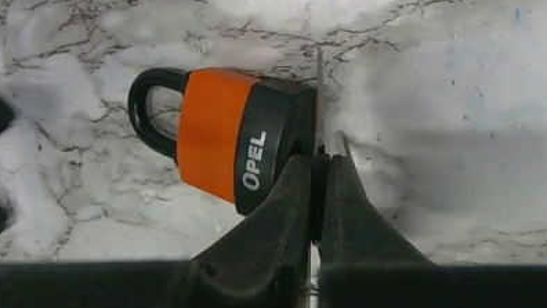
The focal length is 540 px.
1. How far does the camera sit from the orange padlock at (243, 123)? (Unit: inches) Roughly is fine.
7 inches
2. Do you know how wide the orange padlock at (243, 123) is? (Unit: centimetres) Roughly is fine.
4 centimetres
